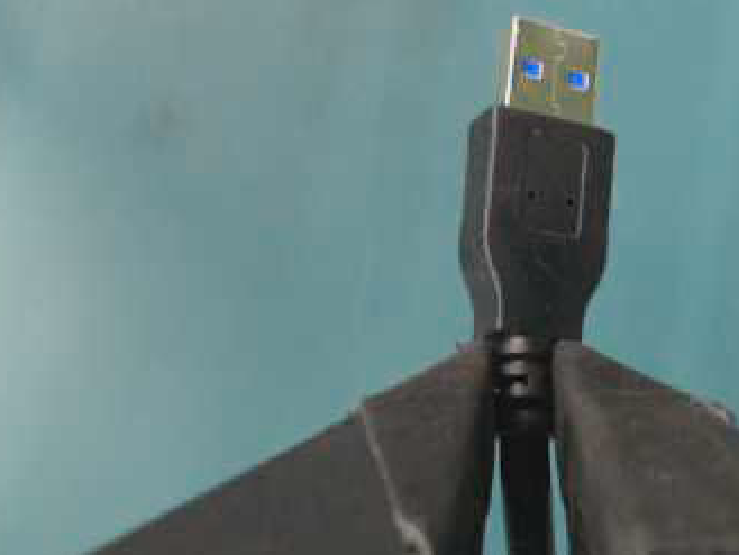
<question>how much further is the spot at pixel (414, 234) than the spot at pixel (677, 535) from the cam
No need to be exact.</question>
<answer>Estimated 15 centimeters.</answer>
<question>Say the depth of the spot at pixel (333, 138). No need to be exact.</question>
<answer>I'd say 24 centimeters.</answer>
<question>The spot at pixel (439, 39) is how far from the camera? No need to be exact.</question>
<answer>About 25 centimeters from the camera.</answer>
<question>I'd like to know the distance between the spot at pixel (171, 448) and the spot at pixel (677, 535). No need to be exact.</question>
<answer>roughly 15 centimeters</answer>
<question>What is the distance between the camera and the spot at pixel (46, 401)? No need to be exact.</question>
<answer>It's roughly 23 centimeters from the lens.</answer>
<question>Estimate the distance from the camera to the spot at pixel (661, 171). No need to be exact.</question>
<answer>It's about 23 centimeters away.</answer>
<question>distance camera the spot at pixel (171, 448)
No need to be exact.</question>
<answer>The depth is 22 centimeters.</answer>
